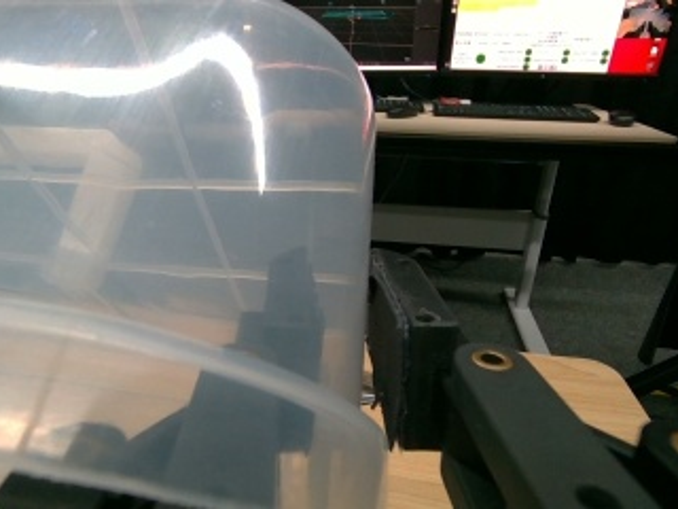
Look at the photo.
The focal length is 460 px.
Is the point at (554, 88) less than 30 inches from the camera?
No

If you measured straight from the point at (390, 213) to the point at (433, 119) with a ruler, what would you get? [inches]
19.6 inches

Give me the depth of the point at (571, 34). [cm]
141.0 centimeters

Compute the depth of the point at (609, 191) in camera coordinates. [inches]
81.0 inches

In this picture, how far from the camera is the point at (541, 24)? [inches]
55.5 inches

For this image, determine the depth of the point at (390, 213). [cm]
175.2 centimeters

